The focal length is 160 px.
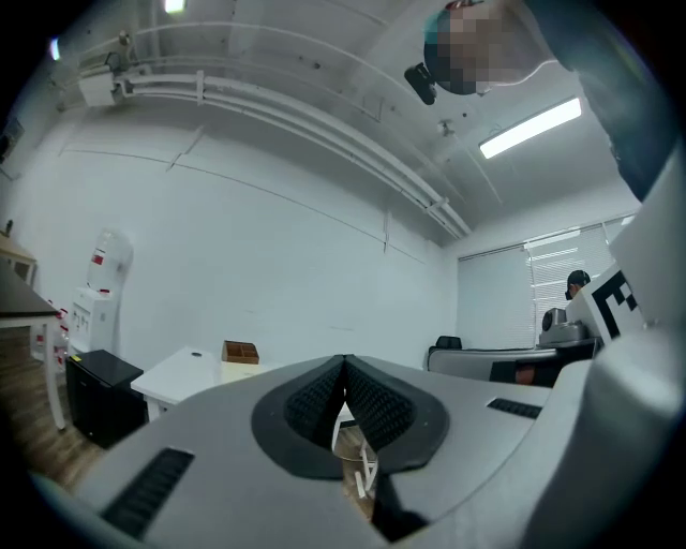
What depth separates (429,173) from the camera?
2206 mm

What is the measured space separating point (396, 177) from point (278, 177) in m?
1.286

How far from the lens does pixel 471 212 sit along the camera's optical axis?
227.7 cm

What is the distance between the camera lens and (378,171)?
1614 mm

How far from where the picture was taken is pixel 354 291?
1647 millimetres

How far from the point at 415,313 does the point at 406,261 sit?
72.2 centimetres

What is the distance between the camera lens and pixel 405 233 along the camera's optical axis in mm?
2219

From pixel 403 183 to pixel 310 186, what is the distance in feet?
3.529

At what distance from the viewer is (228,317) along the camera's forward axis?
42.33 inches

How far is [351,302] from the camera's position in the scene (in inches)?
63.25

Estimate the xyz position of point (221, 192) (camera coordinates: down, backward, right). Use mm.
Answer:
(-746, -1158, -1099)

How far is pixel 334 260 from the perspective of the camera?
1599 millimetres

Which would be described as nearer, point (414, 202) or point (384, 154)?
point (384, 154)

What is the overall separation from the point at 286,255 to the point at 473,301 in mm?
2484

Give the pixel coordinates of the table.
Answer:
[188, 372]

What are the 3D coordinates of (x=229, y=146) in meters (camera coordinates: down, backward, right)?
(-1.363, -1.225, -1.199)

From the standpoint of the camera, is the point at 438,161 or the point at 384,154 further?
the point at 438,161

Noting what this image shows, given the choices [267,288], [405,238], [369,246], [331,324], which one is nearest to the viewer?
[267,288]
